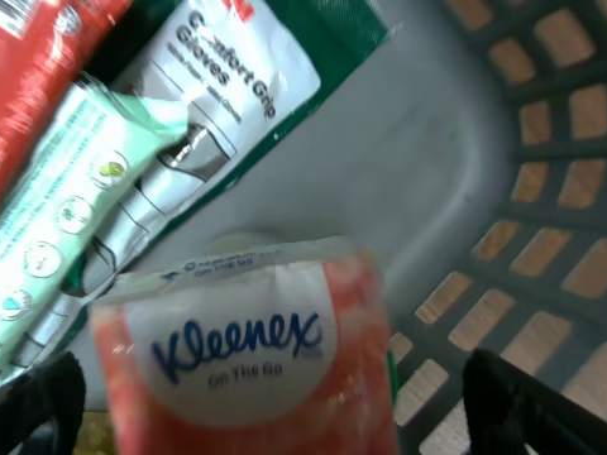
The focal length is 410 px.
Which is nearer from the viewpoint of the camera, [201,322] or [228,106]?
[201,322]

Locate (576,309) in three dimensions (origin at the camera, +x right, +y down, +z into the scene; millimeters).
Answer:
(85, 25, 133)

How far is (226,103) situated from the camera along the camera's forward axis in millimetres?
157

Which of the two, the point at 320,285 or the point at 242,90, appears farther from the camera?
the point at 242,90

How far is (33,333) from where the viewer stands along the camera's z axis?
14.9 centimetres

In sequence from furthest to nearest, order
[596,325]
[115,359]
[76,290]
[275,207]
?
[275,207], [76,290], [596,325], [115,359]

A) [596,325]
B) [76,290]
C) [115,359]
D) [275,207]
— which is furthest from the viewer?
[275,207]

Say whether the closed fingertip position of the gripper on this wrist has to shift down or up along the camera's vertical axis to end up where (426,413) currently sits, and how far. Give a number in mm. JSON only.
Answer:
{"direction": "down", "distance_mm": 30}

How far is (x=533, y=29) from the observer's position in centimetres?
15.3

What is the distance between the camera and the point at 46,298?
13.8 centimetres

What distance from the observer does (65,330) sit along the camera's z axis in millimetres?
158

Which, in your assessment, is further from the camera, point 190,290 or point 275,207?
point 275,207

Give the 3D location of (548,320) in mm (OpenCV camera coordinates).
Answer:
(79, 30, 137)

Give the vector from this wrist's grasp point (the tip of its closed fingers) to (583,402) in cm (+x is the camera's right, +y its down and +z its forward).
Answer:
(8.2, 1.3, 1.8)

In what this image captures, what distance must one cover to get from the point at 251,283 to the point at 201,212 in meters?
0.106

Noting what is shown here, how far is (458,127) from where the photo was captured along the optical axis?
0.193m

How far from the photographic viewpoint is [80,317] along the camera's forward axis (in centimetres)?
16.1

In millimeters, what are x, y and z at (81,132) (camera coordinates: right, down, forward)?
(-72, -31, 128)

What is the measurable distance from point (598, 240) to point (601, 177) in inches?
0.95

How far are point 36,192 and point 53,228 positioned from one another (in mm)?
13

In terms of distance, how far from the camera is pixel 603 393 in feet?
0.365

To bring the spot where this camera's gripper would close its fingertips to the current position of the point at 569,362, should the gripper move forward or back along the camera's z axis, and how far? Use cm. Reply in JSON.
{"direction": "forward", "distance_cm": 2.8}

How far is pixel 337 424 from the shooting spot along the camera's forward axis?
0.076m

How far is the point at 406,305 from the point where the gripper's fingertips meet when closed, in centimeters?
10.7

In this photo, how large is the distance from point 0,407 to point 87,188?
8.3cm

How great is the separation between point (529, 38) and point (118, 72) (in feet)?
0.492

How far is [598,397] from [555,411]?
0.179 feet
